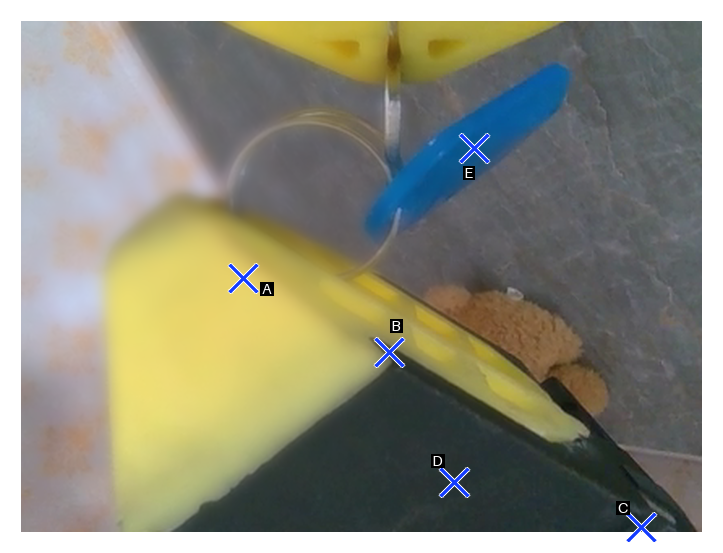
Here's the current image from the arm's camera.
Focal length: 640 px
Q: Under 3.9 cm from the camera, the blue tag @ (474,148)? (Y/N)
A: N.
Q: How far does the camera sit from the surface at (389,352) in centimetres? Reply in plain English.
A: Somewhere near 6.6 cm.
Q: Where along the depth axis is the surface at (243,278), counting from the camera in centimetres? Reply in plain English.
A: Maybe 7.2 cm.
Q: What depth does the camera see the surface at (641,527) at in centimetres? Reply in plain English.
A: 7.6 cm from the camera.
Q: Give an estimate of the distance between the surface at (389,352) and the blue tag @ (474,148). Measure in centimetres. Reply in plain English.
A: Around 4.4 cm, point to point.
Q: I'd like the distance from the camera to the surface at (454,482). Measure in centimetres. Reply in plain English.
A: Approximately 6.7 cm.
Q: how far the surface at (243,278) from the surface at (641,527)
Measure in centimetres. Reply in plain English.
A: Approximately 5.7 cm.
